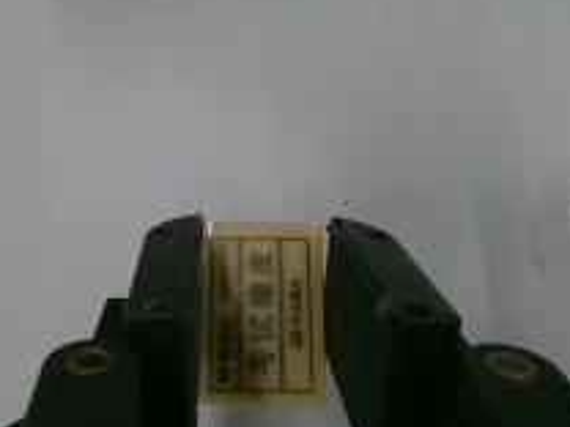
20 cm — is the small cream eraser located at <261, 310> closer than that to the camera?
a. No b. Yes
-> b. Yes
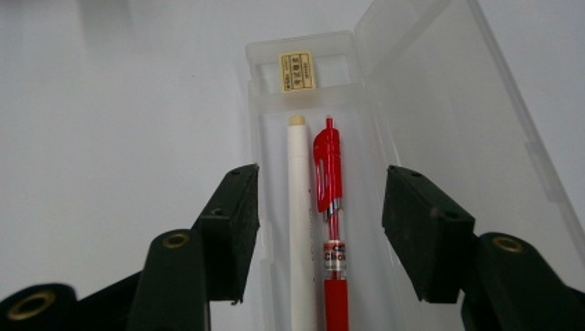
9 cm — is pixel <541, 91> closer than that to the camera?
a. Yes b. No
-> b. No
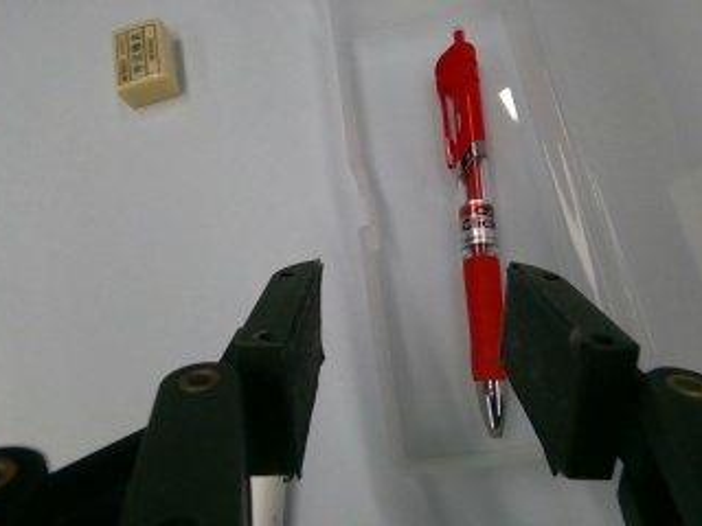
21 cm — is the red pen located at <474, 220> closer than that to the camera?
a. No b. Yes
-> b. Yes
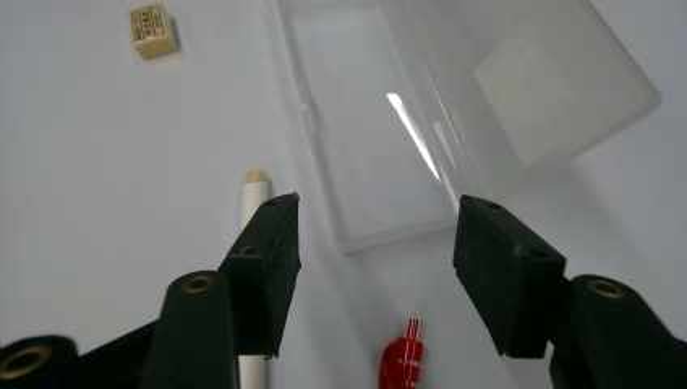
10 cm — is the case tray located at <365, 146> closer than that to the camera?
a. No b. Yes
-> a. No
